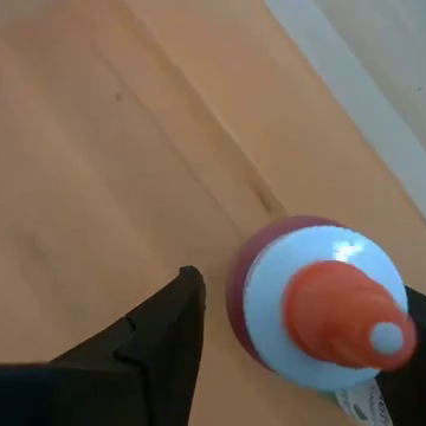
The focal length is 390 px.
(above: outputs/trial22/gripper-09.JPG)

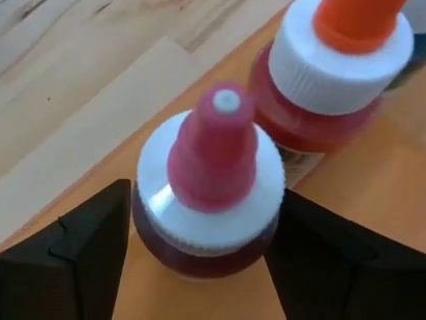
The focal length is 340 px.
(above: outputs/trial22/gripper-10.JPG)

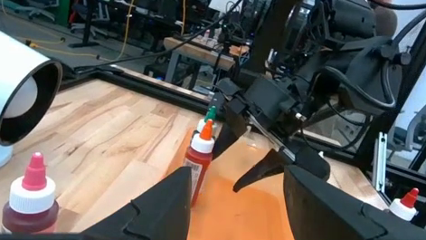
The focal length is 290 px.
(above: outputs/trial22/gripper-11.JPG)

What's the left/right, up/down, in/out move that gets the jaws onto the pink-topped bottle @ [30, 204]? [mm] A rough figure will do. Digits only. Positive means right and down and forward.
(-133, +59, +70)
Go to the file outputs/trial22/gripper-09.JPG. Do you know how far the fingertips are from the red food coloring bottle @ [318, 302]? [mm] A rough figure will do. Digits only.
43
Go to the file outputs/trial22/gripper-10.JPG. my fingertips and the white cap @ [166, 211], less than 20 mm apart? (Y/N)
N
